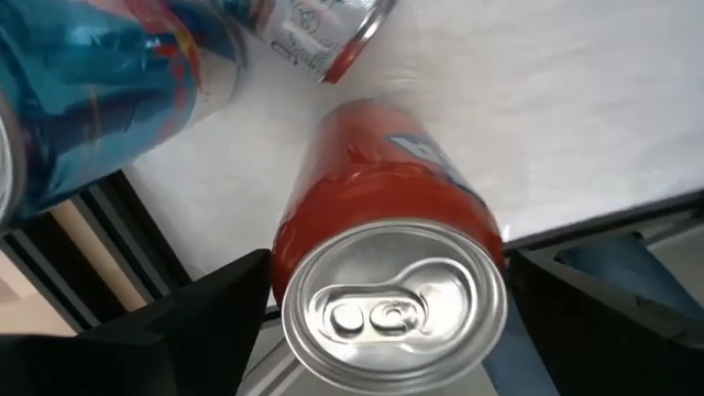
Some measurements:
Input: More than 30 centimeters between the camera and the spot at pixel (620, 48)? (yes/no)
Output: No
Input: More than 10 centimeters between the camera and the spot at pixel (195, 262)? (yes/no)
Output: Yes
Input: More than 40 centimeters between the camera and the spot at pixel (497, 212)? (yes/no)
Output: No
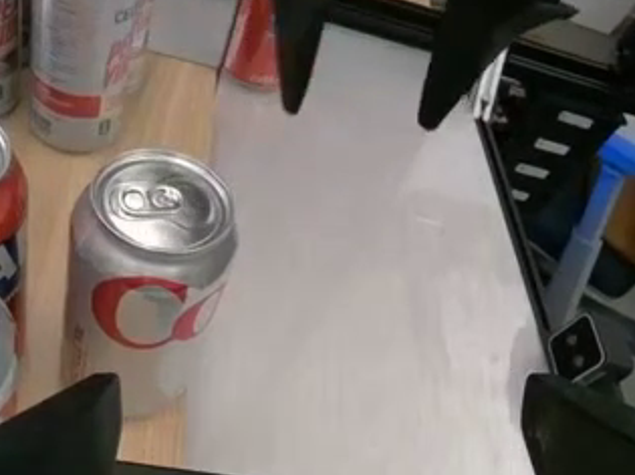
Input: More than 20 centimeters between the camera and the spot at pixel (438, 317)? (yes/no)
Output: Yes
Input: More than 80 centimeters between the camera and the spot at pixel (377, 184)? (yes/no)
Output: No
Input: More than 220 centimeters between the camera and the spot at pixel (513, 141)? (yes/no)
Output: No
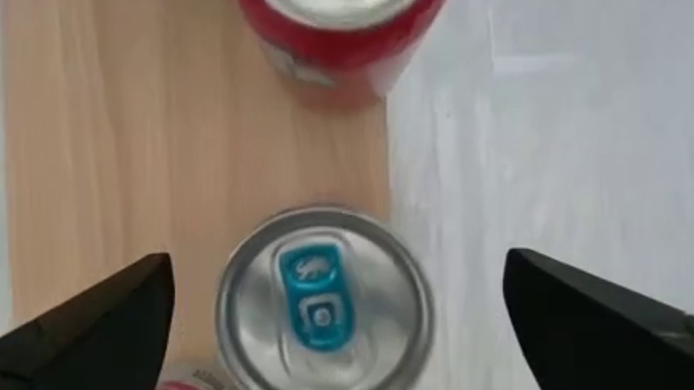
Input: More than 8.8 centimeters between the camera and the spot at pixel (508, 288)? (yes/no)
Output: Yes
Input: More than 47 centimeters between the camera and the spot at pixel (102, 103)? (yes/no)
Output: No
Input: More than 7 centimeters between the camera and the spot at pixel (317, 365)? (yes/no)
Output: Yes
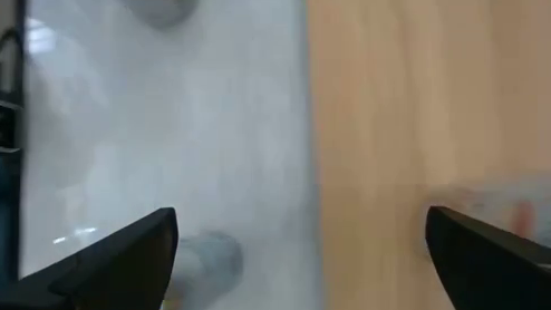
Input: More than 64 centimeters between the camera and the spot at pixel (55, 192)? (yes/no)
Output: No
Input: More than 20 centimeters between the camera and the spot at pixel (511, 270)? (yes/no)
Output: No
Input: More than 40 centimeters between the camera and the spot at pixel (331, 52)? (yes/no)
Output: No
